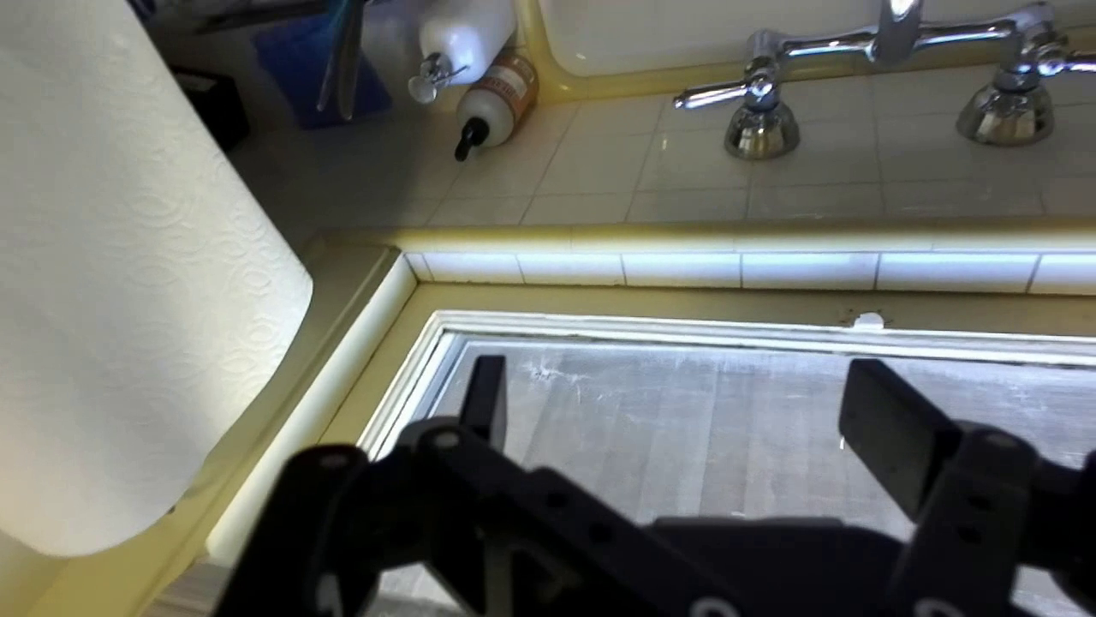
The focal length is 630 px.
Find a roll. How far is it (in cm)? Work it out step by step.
Pixel: (129, 283)
Opposite edges: (156, 51), (156, 521)
Apparent size = 521 − 51 = 470 px
Actual size ≈ 27.4 cm
Distance from the camera = focal length × actual size ÷ apparent size = 630 × 27.4 ÷ 470 = 36.7 cm
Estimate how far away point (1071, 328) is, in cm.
46.5
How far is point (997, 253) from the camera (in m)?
0.482
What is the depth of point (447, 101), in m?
0.824
